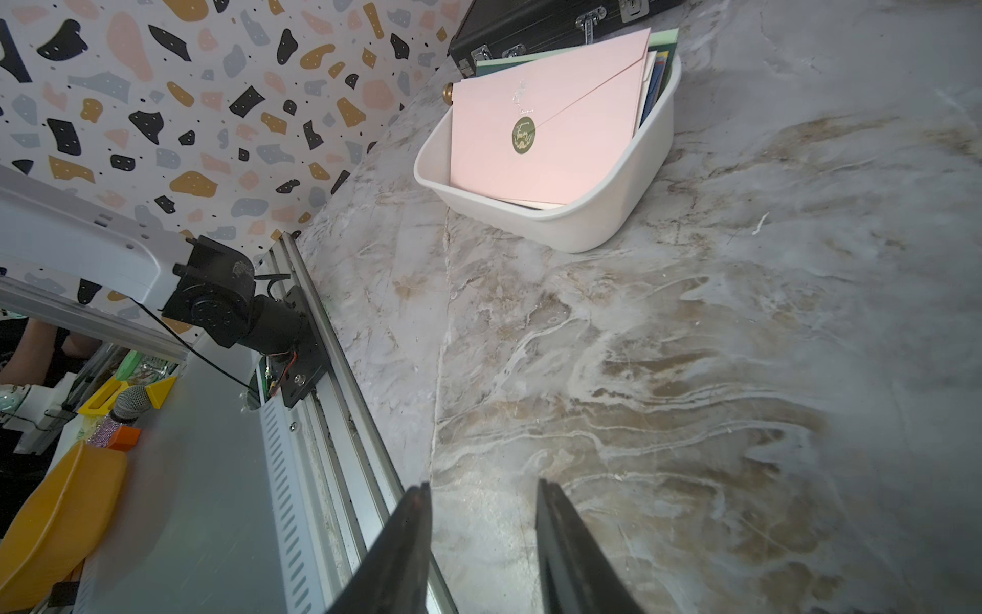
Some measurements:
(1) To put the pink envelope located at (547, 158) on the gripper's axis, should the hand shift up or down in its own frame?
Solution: You'd move up.
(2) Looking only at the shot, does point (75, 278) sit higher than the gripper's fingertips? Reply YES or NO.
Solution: YES.
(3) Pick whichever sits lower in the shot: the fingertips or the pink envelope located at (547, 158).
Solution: In the shot, the fingertips appear lower than the pink envelope located at (547, 158).
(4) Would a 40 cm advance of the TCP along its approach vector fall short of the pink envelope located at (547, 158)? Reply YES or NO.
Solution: NO.
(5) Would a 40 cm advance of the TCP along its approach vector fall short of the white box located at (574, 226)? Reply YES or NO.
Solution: NO.
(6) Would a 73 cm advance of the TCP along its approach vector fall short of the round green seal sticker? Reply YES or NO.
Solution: NO.
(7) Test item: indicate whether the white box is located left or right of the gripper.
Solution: Right, judging by the image.
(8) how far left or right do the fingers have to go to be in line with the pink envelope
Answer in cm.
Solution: 5.4 cm right, roughly.
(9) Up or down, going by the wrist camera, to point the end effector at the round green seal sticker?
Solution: Up, toward the round green seal sticker.
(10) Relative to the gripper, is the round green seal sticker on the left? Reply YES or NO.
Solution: NO.
